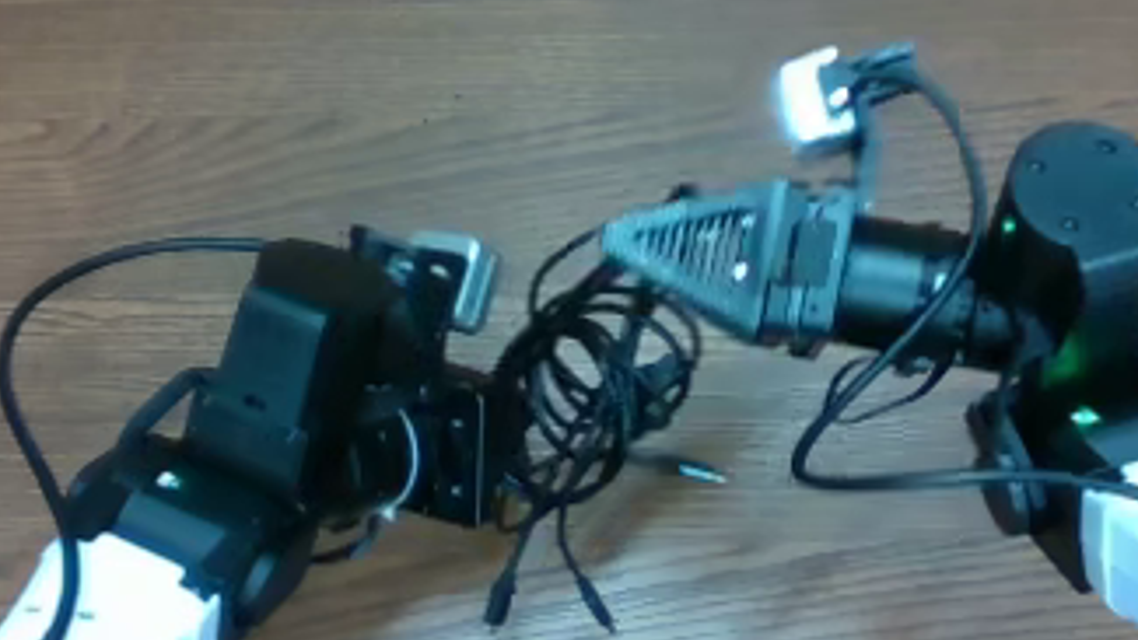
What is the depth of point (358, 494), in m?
0.685
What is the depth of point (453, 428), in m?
0.719
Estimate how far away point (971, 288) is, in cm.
64.9
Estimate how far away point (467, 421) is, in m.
0.713
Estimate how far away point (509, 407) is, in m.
0.726
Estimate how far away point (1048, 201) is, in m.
0.584
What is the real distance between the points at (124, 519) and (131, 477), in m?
0.022
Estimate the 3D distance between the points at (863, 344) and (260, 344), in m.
0.252
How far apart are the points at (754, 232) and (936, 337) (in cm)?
8.7
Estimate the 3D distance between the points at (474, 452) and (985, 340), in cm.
22.4
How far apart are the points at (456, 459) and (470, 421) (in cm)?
2.0
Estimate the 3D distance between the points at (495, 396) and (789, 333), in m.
0.141
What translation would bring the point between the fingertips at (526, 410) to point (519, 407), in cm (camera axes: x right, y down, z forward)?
-0.4, -0.3, -1.8
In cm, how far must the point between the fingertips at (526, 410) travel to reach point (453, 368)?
8.5
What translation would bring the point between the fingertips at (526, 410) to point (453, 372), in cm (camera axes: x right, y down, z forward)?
-3.5, -2.2, -8.1
